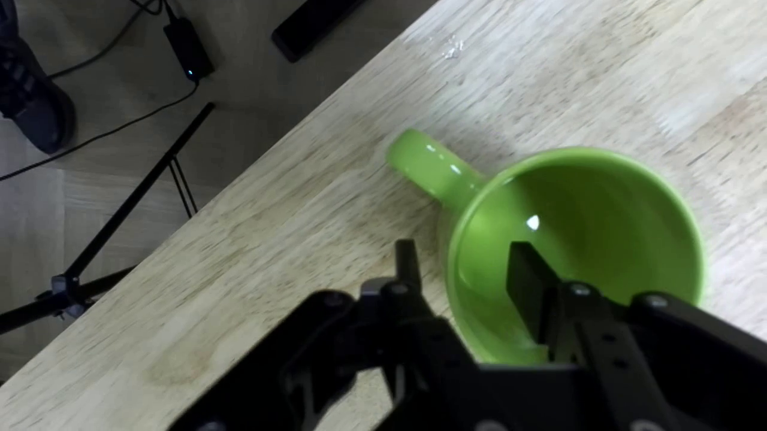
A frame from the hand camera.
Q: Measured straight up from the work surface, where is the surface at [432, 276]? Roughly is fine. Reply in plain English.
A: The surface at [432, 276] is 0 centimeters above the work surface.
